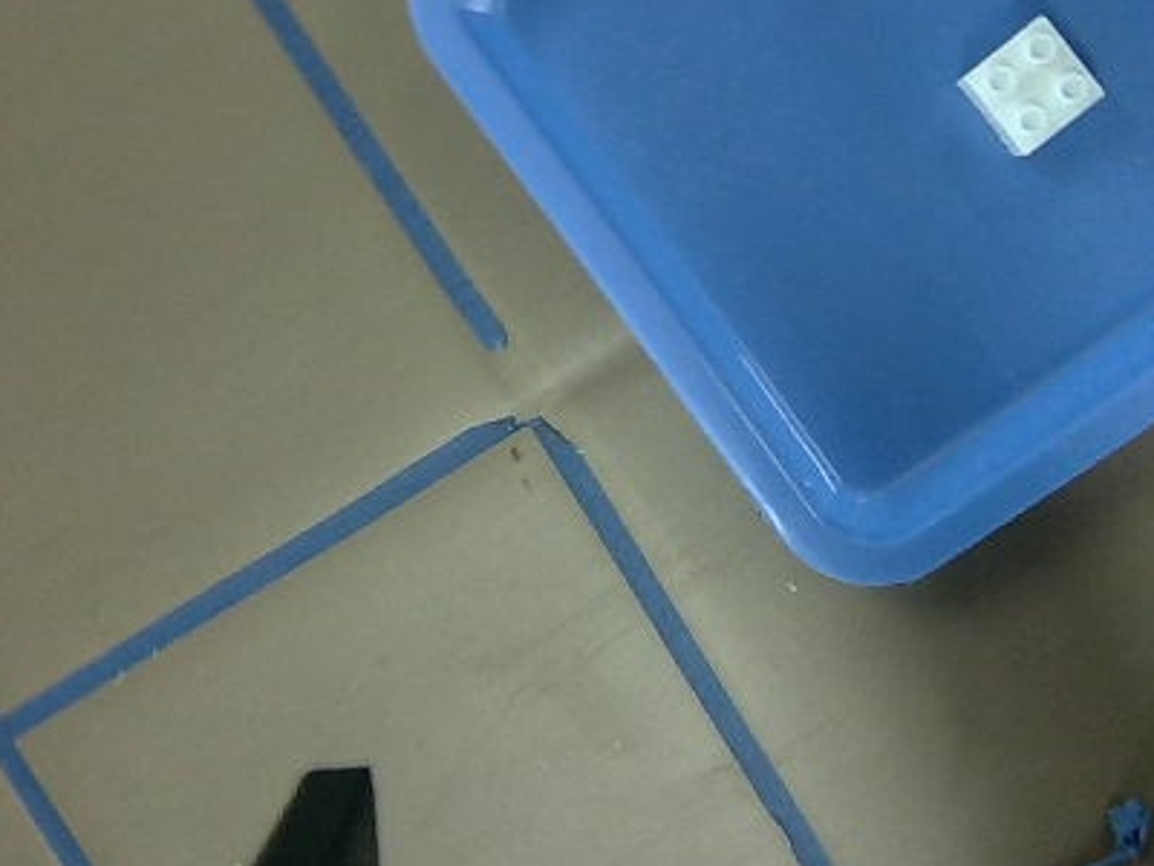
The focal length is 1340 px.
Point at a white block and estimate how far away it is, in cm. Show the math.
Position in the image: (1031, 85)
Opposite edges: (990, 120), (1073, 54)
Apparent size = √((1073 - 990)² + (120 - 54)²) = 106 px
Actual size ≈ 3.4 cm
Distance = focal length × actual size / apparent size = 1340 × 3.4 / 106 = 43.0 cm
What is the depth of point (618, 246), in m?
0.43
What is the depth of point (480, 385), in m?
0.47
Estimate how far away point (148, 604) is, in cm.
48.9
